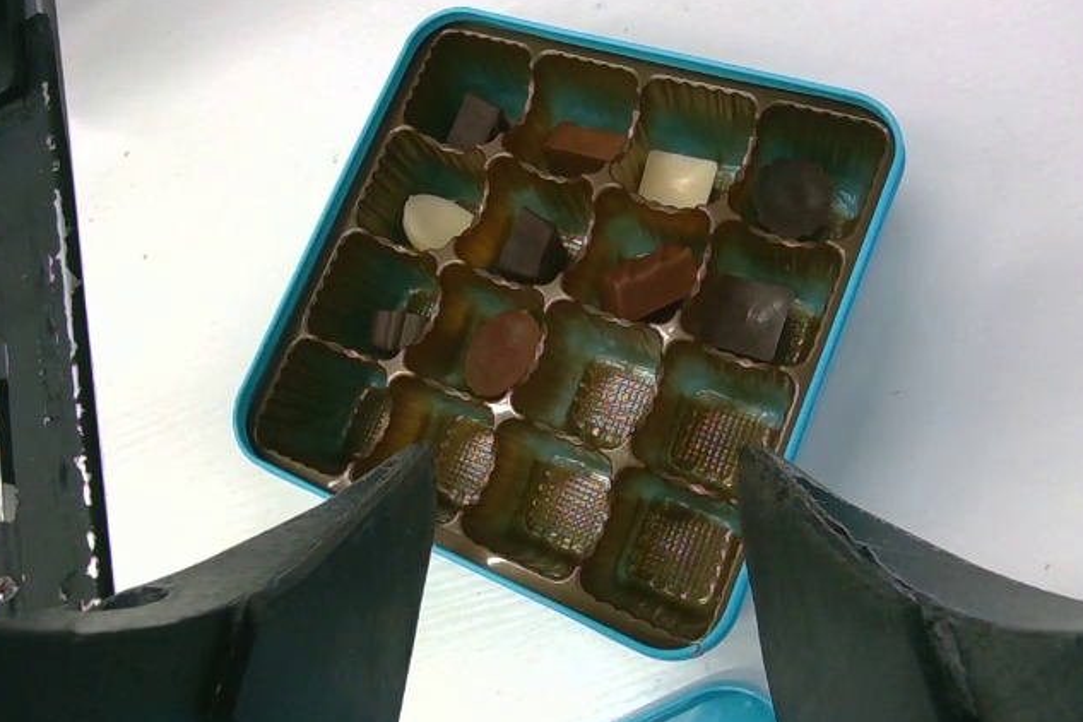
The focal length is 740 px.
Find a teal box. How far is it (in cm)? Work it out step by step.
Position in the image: (603, 527)
Opposite edges: (465, 565), (659, 51)
Size in pixels = √((659 − 465)² + (565 − 51)²) = 549 px
Physical size ≈ 18.1 cm
Depth = focal length × physical size ÷ size in pixels = 740 × 18.1 ÷ 549 = 24.4 cm
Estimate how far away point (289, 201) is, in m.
0.343
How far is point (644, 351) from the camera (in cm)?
27.0
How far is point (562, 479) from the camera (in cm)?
27.2
